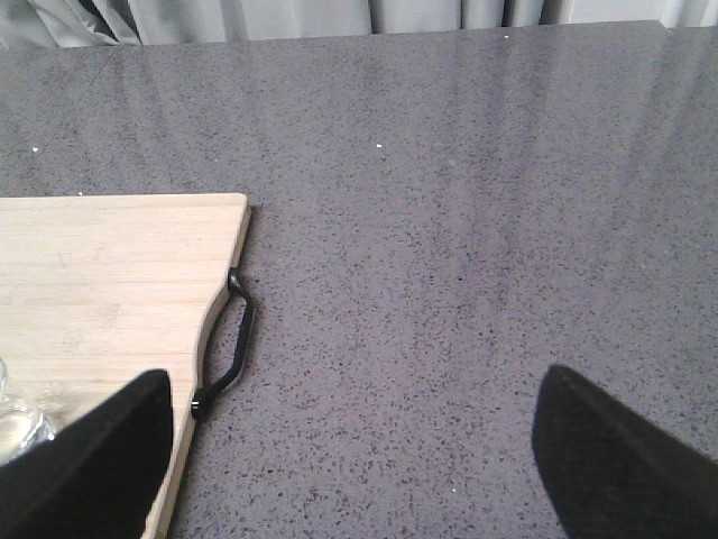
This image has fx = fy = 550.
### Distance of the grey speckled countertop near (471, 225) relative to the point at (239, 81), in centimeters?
About 34.0 cm

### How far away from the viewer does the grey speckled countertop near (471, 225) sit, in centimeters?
About 43.3 cm

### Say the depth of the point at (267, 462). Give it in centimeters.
About 30.5 cm

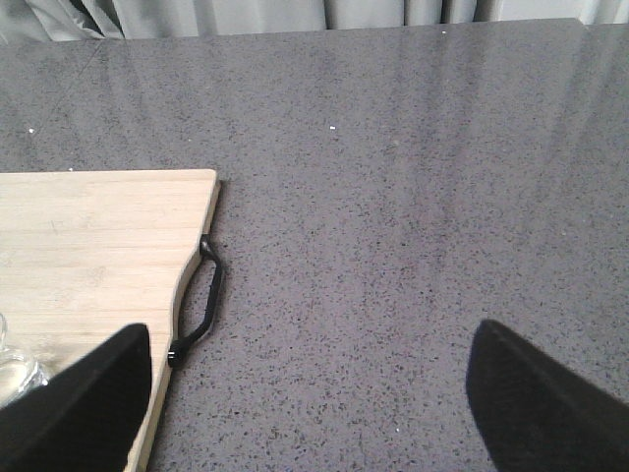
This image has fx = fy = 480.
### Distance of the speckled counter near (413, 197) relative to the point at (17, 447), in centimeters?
About 39.3 cm

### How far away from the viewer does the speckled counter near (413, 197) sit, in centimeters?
About 43.3 cm

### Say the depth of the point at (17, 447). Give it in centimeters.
About 6.6 cm

